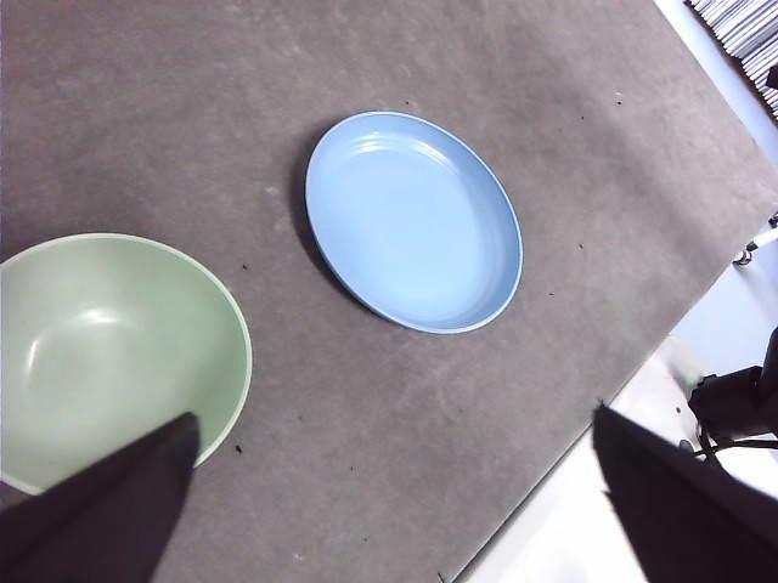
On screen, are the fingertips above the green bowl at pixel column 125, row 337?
No
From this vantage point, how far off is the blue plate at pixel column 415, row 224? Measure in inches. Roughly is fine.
About 18 in
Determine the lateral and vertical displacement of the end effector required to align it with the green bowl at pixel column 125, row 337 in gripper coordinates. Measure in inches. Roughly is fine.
Left 6 in; down 3 in
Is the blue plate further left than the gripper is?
No
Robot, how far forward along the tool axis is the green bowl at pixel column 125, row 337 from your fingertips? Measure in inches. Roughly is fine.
About 8 in
